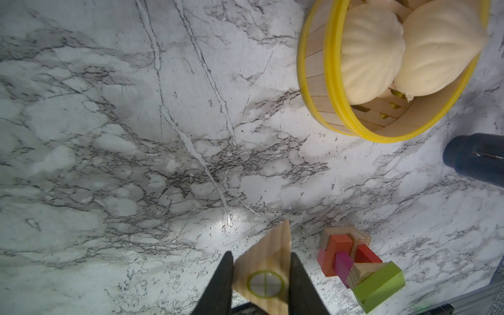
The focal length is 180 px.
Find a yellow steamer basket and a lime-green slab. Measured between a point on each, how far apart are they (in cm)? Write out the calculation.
Yellow steamer basket: at (387, 119), depth ≈ 21.3 cm
Lime-green slab: at (384, 282), depth ≈ 20.5 cm
Offset in the image plane ≈ 18.0 cm
Depth offset = 21.3 − 20.5 = 0.8 cm
Distance = √(offset in the image plane² + depth offset²) = √(18.0² + 0.8²) = 18.0 cm
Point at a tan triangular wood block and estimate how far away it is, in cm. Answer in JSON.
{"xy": [263, 265], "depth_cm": 8.0}
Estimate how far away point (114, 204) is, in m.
0.193
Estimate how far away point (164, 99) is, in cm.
17.5
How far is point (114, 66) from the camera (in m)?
0.158
